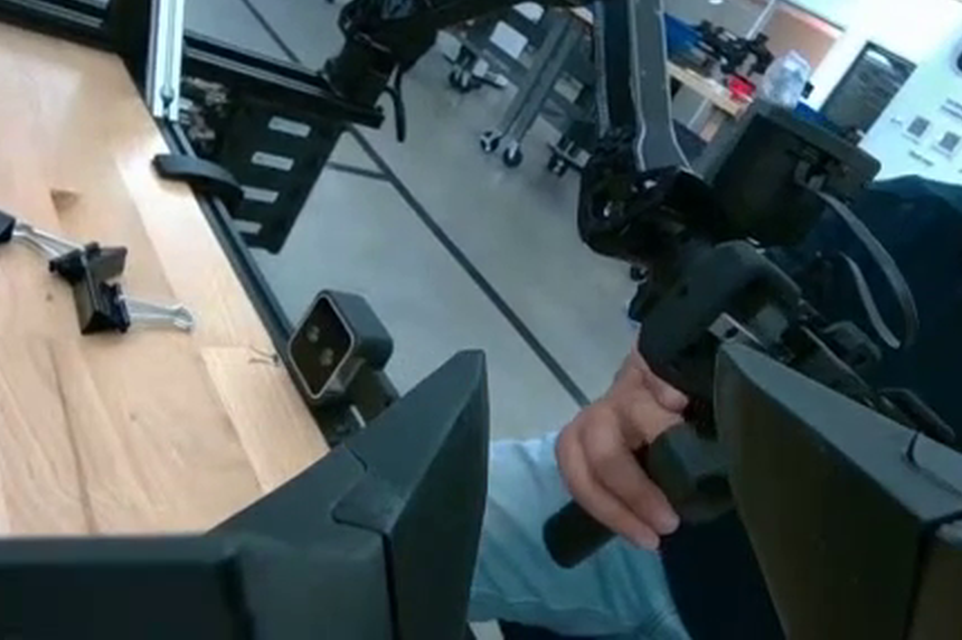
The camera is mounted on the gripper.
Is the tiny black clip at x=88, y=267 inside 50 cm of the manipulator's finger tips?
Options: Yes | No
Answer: Yes
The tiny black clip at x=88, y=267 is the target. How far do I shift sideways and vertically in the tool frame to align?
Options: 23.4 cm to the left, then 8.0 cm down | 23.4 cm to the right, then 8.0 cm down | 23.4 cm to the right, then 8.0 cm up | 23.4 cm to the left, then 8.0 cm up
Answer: 23.4 cm to the left, then 8.0 cm down
